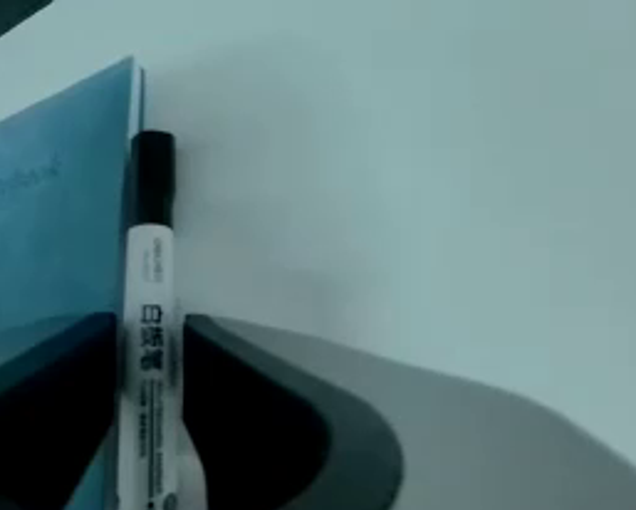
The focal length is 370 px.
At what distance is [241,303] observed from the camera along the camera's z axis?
11.5 centimetres

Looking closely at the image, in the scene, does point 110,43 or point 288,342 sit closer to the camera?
point 288,342

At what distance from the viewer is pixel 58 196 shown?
129 millimetres

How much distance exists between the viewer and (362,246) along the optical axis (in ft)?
0.367

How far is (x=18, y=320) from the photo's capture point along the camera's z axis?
12.0cm

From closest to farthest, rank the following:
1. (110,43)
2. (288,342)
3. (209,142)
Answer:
1. (288,342)
2. (209,142)
3. (110,43)

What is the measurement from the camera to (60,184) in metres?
0.130

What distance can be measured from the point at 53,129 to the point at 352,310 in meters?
0.153

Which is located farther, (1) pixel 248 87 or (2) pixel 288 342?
(1) pixel 248 87

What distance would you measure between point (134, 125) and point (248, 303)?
8.5 centimetres

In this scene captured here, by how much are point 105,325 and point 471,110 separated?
12.5 centimetres

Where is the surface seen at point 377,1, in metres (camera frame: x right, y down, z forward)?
(0.030, -0.093, 0.130)

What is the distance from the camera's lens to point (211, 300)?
0.380 feet

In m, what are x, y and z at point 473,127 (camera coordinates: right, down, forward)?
(0.048, -0.034, 0.113)

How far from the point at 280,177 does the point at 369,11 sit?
74 millimetres

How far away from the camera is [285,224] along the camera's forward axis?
0.118 m

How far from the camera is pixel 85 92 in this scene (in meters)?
0.141

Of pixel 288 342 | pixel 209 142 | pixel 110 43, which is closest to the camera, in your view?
pixel 288 342

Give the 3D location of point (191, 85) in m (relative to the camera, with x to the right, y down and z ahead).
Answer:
(-0.049, -0.069, 0.139)

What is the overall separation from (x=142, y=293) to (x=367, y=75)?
0.105 meters

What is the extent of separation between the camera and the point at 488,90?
0.375 ft

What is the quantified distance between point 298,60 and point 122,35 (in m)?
0.110

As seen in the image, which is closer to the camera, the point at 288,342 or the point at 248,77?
the point at 288,342
